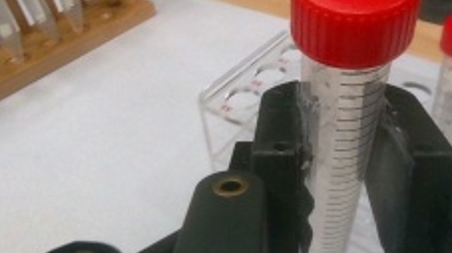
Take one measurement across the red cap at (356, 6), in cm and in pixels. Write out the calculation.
Physical span ≈ 1.6 cm
Edge pixels: (291, 6), (417, 6)
Apparent span = 417 − 291 = 126 px
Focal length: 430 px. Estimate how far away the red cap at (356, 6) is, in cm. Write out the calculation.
Depth = focal length × physical span / apparent span = 430 × 1.6 / 126 = 5.5 cm
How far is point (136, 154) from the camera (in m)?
0.29
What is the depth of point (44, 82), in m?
0.36
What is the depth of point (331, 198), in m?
0.09
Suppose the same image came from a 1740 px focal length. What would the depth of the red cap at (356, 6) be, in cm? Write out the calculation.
Depth = focal length × physical span / apparent span = 1740 × 1.6 / 126 = 22.1 cm
